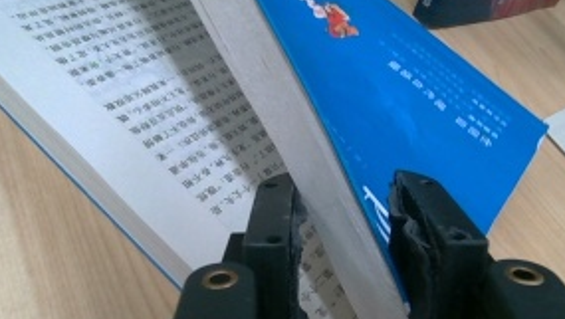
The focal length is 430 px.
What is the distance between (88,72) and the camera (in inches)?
6.82

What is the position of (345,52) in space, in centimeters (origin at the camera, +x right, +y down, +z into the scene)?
(2.9, -4.8, 19.5)

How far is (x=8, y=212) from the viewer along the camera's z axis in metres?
0.141

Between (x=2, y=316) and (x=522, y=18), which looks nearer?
(x=2, y=316)

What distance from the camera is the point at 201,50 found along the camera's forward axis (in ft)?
0.652

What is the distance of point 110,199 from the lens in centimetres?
14.9

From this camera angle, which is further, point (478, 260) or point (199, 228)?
point (199, 228)

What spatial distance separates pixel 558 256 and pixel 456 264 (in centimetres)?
16.1

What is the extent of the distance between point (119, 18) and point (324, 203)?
0.484ft

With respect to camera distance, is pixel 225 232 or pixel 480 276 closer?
pixel 480 276

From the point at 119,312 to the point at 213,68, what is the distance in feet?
0.356

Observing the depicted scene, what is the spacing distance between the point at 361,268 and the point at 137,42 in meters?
0.146

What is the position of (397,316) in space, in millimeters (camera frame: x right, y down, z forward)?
(24, 33, 88)

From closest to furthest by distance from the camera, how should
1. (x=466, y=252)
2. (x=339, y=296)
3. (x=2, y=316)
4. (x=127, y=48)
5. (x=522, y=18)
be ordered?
(x=466, y=252) < (x=2, y=316) < (x=339, y=296) < (x=127, y=48) < (x=522, y=18)

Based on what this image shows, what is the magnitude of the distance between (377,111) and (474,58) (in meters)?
0.131

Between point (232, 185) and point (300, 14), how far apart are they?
8.9 centimetres

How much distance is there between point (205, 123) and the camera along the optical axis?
0.576ft

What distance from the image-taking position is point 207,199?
6.17 inches

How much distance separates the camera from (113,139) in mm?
159

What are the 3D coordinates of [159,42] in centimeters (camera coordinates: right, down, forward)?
(-5.3, -5.1, 19.4)

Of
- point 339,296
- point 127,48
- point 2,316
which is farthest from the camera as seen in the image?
point 127,48

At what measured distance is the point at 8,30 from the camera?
0.570 feet

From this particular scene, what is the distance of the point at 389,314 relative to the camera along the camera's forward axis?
90 mm
